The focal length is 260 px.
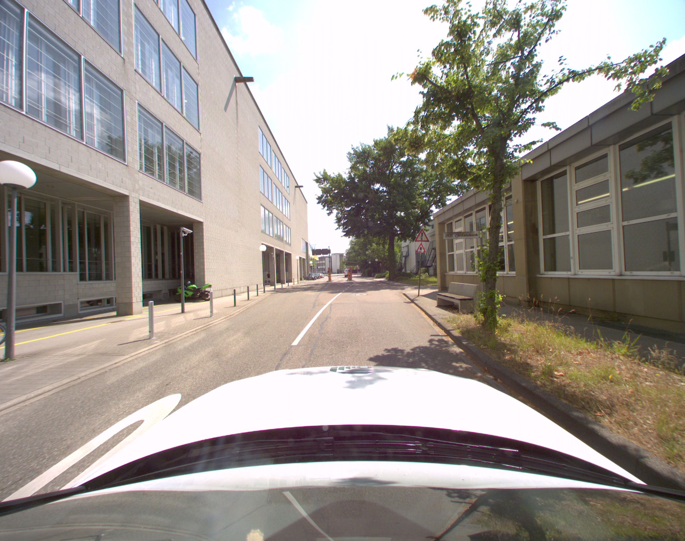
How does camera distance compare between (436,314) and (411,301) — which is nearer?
(436,314)

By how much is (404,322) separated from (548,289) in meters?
4.87

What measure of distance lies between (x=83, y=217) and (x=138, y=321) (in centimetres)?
647

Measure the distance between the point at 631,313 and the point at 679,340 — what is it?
1.44 metres

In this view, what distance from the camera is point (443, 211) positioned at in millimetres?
15088

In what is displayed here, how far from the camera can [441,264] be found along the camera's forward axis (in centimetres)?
1620

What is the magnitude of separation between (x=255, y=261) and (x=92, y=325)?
16523mm

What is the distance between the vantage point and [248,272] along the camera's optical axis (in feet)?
75.1

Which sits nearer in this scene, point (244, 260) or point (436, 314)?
point (436, 314)

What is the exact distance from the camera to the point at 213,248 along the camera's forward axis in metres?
16.8

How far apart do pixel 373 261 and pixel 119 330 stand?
190ft

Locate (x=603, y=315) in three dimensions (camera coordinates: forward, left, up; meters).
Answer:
(6.46, -6.45, -1.16)

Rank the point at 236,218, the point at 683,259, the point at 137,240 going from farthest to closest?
the point at 236,218, the point at 137,240, the point at 683,259

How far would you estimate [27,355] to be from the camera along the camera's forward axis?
531 centimetres

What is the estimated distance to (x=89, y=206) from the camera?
11.3 meters

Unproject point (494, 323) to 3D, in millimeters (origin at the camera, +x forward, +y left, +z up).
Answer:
(5369, -3090, -1132)

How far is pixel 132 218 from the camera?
34.0 feet

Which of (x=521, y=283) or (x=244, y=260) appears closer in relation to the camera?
(x=521, y=283)

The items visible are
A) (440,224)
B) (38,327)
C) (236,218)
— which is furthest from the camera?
(236,218)

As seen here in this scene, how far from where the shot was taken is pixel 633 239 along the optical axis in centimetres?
885

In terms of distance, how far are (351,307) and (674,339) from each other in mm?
8540

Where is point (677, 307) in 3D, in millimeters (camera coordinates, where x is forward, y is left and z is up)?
(4987, -6425, -748)

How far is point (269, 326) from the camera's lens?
7310mm
